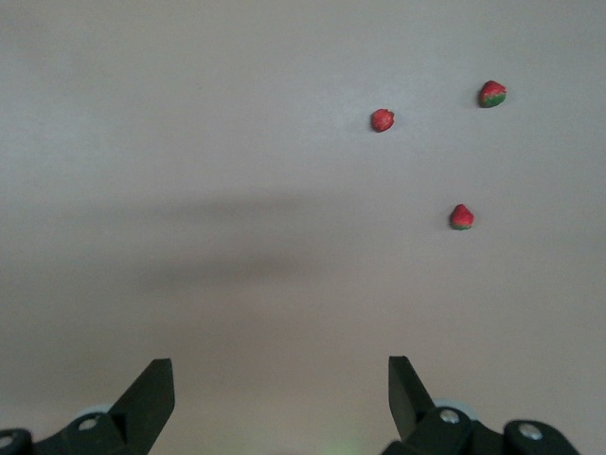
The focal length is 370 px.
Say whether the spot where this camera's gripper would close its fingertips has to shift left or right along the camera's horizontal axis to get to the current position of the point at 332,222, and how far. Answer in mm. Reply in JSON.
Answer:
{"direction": "right", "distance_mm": 54}

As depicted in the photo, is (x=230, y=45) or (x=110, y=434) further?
(x=230, y=45)

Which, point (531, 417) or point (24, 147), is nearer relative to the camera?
point (24, 147)

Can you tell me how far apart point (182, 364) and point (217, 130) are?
0.402m

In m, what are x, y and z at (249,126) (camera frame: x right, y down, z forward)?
(-0.084, -0.154, 0.550)

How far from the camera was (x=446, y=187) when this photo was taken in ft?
1.843

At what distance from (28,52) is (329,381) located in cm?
69.9

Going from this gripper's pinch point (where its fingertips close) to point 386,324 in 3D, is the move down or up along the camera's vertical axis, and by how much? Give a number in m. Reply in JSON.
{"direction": "down", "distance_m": 0.100}

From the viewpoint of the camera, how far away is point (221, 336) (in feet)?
2.044

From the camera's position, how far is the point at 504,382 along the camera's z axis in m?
0.626

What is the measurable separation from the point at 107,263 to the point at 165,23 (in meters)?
0.382

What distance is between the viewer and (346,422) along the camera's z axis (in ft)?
2.138

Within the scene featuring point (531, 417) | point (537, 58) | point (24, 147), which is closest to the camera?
point (537, 58)

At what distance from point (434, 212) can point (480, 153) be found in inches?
4.39

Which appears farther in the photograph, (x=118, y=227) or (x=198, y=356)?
(x=198, y=356)

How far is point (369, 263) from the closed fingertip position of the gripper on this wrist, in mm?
441

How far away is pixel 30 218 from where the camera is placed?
0.588m

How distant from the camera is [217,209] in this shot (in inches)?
22.75

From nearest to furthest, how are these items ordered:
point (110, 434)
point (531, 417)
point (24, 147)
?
point (110, 434), point (24, 147), point (531, 417)

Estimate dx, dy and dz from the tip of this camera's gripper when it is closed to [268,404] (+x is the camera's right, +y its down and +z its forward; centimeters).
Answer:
(-5.5, 25.2, 48.5)

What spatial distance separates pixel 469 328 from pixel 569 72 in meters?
0.414

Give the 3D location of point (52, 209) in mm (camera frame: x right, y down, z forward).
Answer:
(-407, -31, 585)

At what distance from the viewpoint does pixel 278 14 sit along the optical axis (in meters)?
0.518

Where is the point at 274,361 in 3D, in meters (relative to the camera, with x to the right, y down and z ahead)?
(-0.054, 0.228, 0.630)

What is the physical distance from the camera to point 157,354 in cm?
63.2

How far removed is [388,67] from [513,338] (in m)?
0.482

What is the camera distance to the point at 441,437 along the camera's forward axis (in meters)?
0.096
